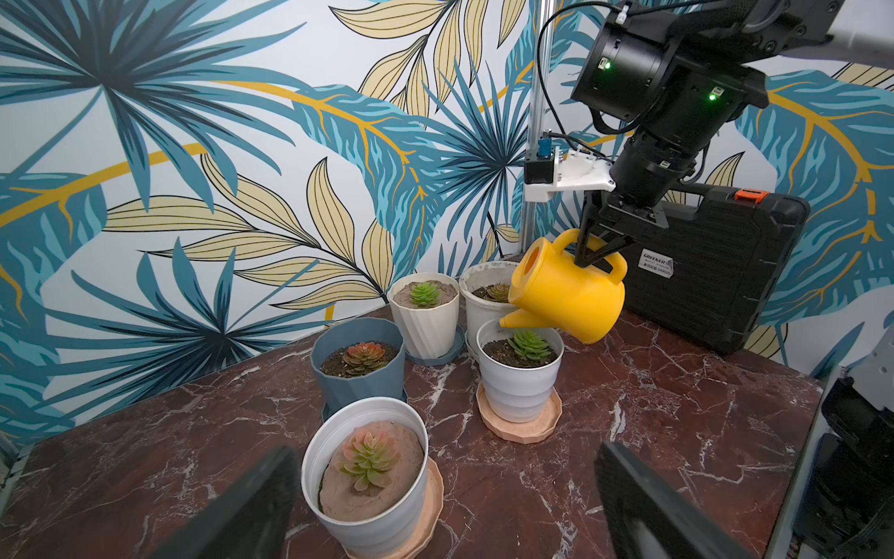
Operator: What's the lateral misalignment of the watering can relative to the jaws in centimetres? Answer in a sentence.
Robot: Centering the tool tip on the watering can calls for a sideways translation of 14.9 cm to the right.
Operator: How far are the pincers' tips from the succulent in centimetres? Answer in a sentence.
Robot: Right now, the succulent is 40.9 cm from the gripper tips.
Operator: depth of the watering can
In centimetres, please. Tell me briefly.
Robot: The camera depth at the watering can is 38.9 cm.
